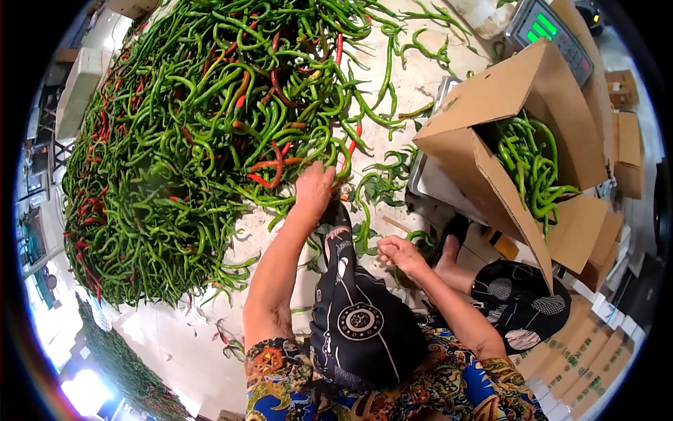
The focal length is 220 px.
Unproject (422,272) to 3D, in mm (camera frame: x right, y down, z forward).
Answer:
(161, 121, 402)

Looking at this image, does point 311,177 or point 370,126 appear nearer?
point 311,177

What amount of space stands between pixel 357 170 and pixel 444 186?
0.755 feet

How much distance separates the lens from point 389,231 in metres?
0.61

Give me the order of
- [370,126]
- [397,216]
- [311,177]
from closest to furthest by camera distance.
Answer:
[311,177] < [370,126] < [397,216]

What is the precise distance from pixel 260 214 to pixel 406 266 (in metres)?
0.42

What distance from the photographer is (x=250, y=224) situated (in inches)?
23.76

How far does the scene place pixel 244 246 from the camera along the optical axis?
0.62 metres

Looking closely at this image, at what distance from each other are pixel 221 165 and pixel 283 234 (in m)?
0.28

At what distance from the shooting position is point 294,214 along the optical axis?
417mm

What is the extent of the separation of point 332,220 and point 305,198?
147 mm

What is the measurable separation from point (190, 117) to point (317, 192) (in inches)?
14.44

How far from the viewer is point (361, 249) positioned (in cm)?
61.7

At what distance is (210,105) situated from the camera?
1.269 feet

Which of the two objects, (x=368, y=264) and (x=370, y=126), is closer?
(x=370, y=126)

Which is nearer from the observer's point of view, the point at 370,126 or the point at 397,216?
the point at 370,126

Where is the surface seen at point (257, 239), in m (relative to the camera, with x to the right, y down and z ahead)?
(-0.260, 0.081, 0.615)

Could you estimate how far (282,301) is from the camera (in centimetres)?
32.5

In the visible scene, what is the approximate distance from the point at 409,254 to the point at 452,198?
0.620 feet

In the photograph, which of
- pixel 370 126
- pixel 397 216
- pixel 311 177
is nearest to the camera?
pixel 311 177

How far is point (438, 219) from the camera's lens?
606 mm

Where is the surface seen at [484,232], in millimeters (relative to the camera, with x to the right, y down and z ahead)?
(459, 63, 586)

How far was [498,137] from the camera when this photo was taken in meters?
0.28
